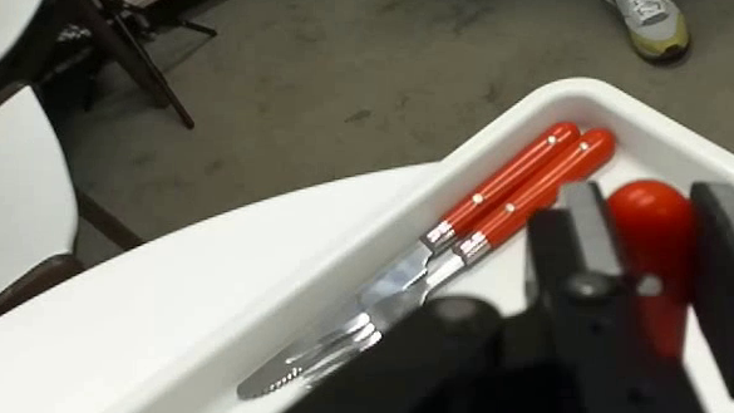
The straight-line distance between the surface at (x=511, y=261) and the surface at (x=463, y=62) is 5 ft.
Comparing the surface at (x=511, y=261) and the surface at (x=463, y=62), the smaller distance from the camera belongs to the surface at (x=511, y=261).
By my estimate, the surface at (x=85, y=157) is 7 ft from the camera.
Between the surface at (x=60, y=116) and the surface at (x=252, y=329), the one more in the foreground is the surface at (x=252, y=329).
The distance between the lens and the surface at (x=60, y=9) is 6 ft.
The depth of the surface at (x=303, y=54) is 7 ft.
